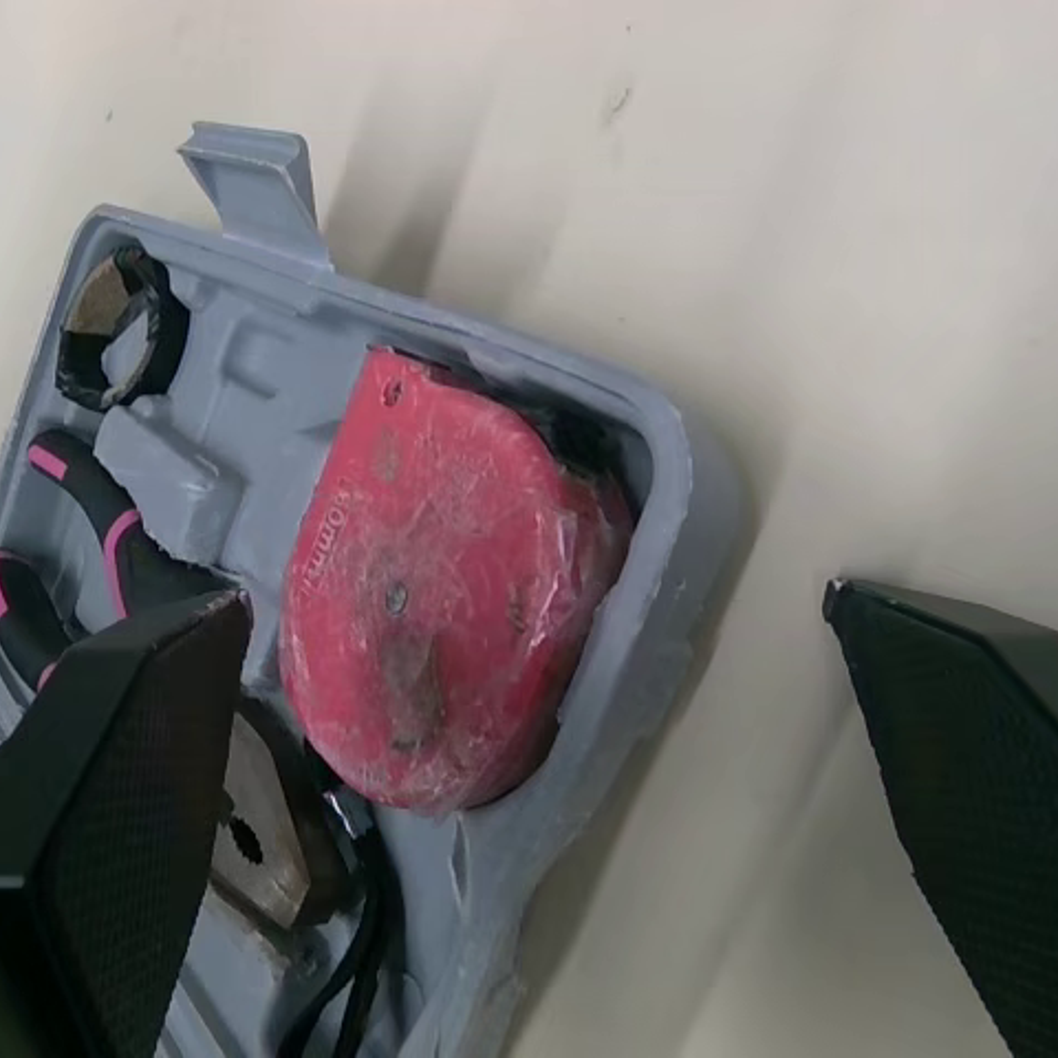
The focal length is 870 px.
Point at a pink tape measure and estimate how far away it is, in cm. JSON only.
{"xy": [441, 583], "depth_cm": 10.6}
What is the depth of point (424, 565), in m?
0.109
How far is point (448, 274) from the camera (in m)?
0.156
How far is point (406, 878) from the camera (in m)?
0.127
